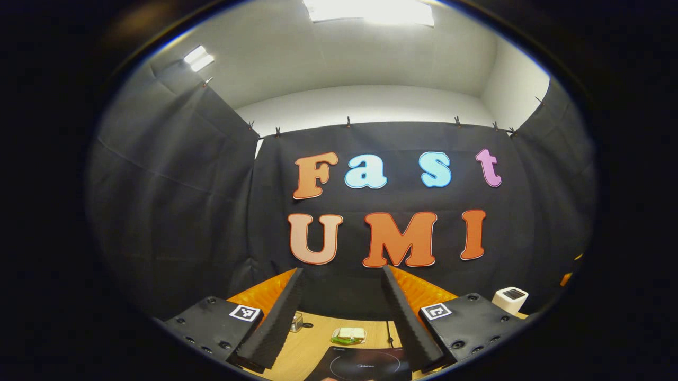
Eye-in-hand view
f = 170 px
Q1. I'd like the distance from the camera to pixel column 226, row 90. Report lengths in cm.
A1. 184.2 centimetres

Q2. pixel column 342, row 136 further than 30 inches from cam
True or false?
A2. true

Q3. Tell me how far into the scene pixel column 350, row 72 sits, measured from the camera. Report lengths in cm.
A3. 181.5 centimetres

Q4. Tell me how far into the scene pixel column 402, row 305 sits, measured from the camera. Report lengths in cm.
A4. 7.7 centimetres

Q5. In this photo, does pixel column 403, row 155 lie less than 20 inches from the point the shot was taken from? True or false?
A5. false

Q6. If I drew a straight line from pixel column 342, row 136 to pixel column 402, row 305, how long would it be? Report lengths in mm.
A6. 1118 millimetres

